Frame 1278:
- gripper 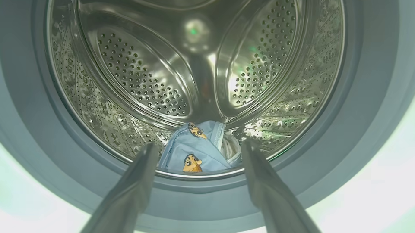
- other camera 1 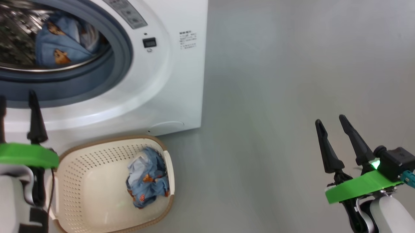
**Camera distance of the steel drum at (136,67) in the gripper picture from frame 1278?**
47.7cm

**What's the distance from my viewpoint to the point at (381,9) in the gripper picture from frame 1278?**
14.0cm

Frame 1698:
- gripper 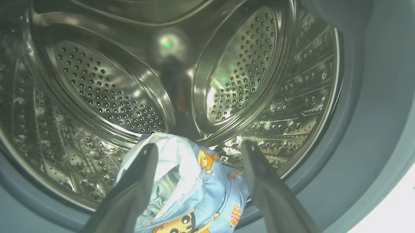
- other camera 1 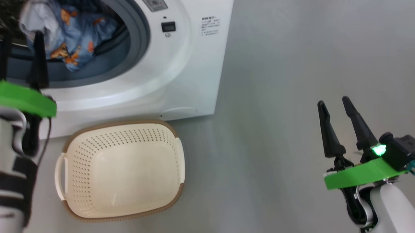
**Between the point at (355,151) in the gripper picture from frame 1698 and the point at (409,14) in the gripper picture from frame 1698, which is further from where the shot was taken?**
the point at (355,151) in the gripper picture from frame 1698

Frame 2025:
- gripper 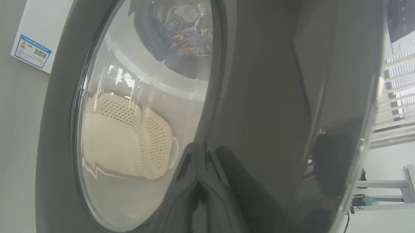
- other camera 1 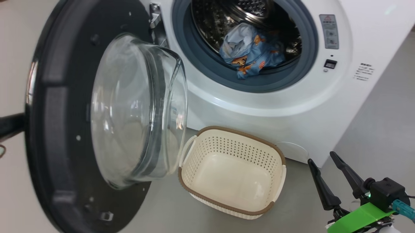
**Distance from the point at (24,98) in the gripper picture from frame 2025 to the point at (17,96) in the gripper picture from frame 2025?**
1.6cm

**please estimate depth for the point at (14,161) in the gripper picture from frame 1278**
17.2cm

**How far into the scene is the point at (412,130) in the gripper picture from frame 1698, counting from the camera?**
12.4cm

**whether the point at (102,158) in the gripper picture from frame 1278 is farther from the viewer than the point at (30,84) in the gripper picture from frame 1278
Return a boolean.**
true

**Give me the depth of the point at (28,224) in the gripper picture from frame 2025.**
46.8cm

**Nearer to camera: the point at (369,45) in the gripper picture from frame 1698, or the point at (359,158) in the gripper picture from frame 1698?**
the point at (369,45) in the gripper picture from frame 1698

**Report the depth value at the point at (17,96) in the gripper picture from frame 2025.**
53.5cm

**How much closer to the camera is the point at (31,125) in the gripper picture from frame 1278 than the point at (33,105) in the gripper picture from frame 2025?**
40.5cm

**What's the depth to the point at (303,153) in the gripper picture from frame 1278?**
23.8cm

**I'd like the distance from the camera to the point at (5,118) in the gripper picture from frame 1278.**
15.1cm

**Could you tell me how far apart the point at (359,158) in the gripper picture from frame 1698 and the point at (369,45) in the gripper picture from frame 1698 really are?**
8.4cm

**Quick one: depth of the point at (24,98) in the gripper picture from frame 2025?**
54.5cm

